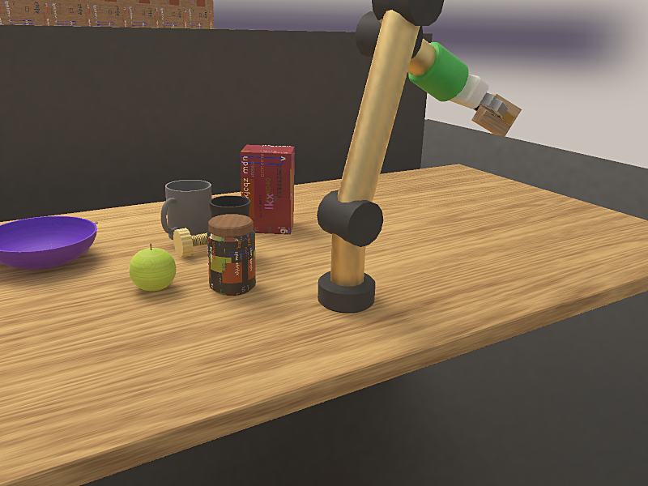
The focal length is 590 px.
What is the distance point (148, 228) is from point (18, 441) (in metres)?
0.614

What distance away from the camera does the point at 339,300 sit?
81.2 cm

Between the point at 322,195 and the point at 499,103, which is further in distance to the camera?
the point at 322,195

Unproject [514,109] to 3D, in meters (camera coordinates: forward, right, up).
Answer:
(0.911, 0.297, 0.207)

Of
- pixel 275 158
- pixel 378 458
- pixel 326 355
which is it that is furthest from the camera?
pixel 378 458

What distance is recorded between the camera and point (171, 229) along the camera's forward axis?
1039 millimetres

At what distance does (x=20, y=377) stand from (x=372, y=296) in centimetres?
45.0

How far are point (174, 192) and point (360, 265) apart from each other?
1.310 feet

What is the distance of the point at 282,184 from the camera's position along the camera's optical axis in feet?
3.549

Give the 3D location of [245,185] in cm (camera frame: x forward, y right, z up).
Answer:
(108.6, -14.5, 10.6)

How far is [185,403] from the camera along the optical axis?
2.031 feet

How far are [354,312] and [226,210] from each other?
10.97 inches

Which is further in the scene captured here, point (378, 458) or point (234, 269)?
point (378, 458)

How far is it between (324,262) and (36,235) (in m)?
0.501

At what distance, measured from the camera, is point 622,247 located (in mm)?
1103

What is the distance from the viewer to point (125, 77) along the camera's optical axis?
1343mm

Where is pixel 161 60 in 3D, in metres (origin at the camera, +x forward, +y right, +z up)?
(1.372, -0.381, 0.428)

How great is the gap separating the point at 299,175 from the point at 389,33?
0.937 metres

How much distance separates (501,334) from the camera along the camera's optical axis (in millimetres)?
813

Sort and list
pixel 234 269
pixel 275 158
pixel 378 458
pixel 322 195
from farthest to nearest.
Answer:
pixel 378 458 > pixel 322 195 > pixel 275 158 > pixel 234 269

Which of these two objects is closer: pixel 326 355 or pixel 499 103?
pixel 326 355

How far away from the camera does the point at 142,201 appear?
4.773 feet

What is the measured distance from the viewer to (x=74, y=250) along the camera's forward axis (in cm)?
91.3
